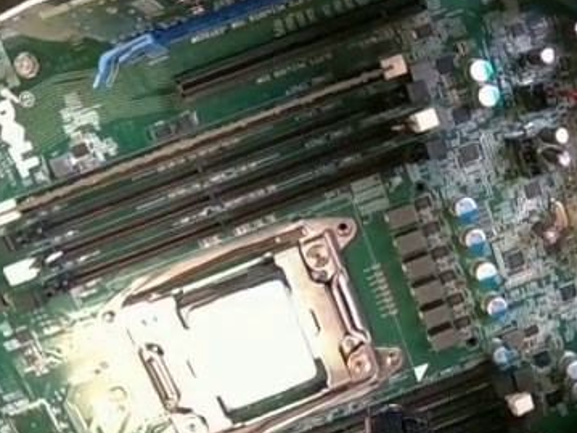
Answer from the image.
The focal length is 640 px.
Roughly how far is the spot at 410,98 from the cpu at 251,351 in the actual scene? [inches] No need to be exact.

4 inches

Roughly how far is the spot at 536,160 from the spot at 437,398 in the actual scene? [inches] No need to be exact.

4 inches

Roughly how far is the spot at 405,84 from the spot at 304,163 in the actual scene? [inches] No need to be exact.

2 inches

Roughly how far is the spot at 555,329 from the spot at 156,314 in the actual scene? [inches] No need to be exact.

6 inches

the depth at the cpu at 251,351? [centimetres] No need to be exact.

24 centimetres

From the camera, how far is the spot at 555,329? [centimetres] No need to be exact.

24 centimetres

